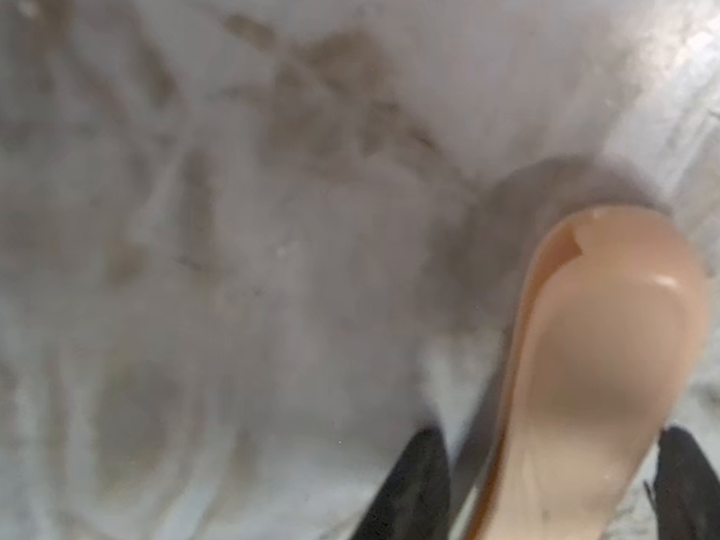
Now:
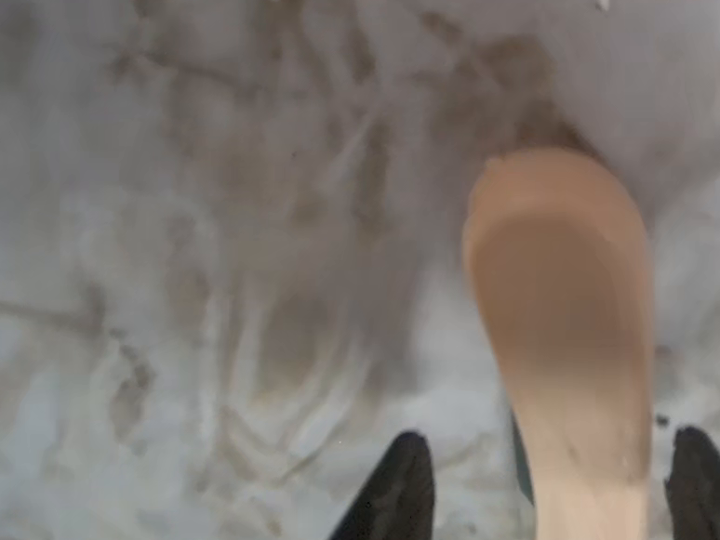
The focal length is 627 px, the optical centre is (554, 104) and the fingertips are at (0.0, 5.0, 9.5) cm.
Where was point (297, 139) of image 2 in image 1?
[93, 183]
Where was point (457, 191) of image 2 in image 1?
[302, 220]
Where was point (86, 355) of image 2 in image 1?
out of view
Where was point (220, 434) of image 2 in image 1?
out of view
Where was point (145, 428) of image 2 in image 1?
out of view
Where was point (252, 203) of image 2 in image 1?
[51, 266]
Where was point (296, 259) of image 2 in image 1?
[121, 326]
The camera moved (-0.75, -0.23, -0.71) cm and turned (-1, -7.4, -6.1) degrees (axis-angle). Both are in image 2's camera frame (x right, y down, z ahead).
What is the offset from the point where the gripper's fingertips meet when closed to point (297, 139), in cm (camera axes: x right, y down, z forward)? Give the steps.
Match in image 1: (93, 183)
Lens distortion: small
Without the rotation = (93, 183) rotated by (1, 7.4, 6.1) degrees = (203, 125)
Parallax in x = 203 - 297 = -94 px
Pixels from centre = 203 - 554 = -351 px
Depth = (focal length * move right - pixels from centre * move ahead) / parallax = (627 * (-0.75) - (-351) * (-0.71)) / (-94) = (-470.25 - 249.21) / (-94) = -719.46 / (-94) = 7.7 cm
Right of the camera = (x - centre x) * depth / focal length = (297 - 554) * 7.7 / 627 = -3.2 cm
Down from the camera = (y - centre y) * depth / focal length = (139 - 104) * 7.7 / 627 = 0.4 cm
From the fingertips = (right, down, depth) - fingertips = (-3.2, 0.4, 7.7) - (0.0, 5.0, 9.5) = (-3.2, -4.6, -1.8) cm
If I closed now, would that point be between the fingertips? no
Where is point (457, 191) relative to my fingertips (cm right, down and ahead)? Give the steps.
Match in image 1: (302, 220)
Lens distortion: small
Without the rotation = (302, 220) rotated by (1, 7.4, 6.1) degrees = (383, 182)
Parallax in x = 383 - 457 = -74 px
Pixels from centre = 383 - 554 = -171 px
Depth = (focal length * move right - pixels from centre * move ahead) / parallax = (627 * (-0.75) - (-171) * (-0.71)) / (-74) = (-470.25 - 121.41) / (-74) = -591.66 / (-74) = 8.0 cm
Right of the camera = (x - centre x) * depth / focal length = (457 - 554) * 8.0 / 627 = -1.2 cm
Down from the camera = (y - centre y) * depth / focal length = (191 - 104) * 8.0 / 627 = 1.1 cm
From the fingertips = (right, down, depth) - fingertips = (-1.2, 1.1, 8.0) - (0.0, 5.0, 9.5) = (-1.2, -3.9, -1.5) cm
If I closed now, would that point be between the fingertips? no
